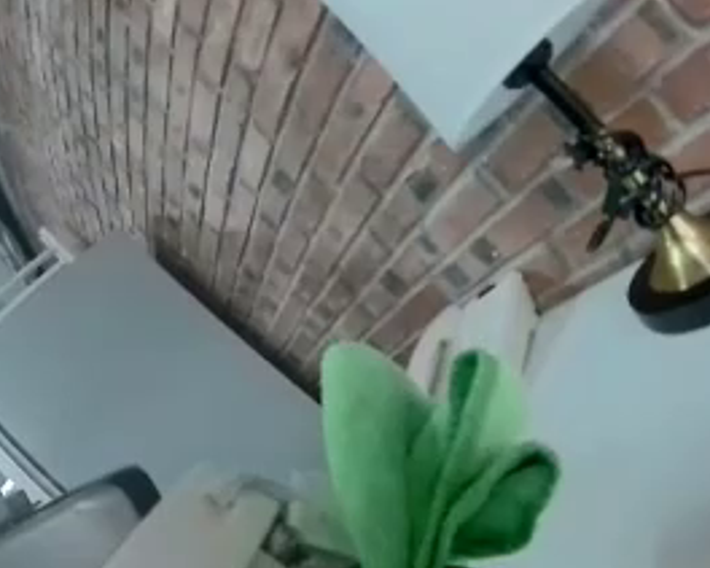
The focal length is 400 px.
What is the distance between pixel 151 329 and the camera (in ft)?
2.878

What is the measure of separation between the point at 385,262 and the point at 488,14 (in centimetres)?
44.3

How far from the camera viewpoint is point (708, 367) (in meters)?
0.198

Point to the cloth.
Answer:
(418, 483)

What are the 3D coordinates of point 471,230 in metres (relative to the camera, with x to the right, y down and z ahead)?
(0.146, -0.071, 0.503)

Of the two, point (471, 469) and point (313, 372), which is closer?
point (471, 469)

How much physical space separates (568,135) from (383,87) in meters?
0.213

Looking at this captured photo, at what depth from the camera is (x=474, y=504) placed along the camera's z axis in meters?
0.085

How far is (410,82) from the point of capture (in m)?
0.266

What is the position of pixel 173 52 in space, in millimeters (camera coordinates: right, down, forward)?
(-291, -373, 611)

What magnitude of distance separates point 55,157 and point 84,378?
30.60 inches

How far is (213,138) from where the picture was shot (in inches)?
26.84

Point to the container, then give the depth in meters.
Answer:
[192,542], 0.088 meters

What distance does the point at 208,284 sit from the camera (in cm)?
104.3

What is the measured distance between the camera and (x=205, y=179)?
0.765 m

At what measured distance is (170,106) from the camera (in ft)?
2.278

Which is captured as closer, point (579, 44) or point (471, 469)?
point (471, 469)

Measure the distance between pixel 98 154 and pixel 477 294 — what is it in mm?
971

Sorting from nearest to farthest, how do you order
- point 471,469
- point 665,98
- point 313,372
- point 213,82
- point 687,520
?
1. point 471,469
2. point 687,520
3. point 665,98
4. point 213,82
5. point 313,372
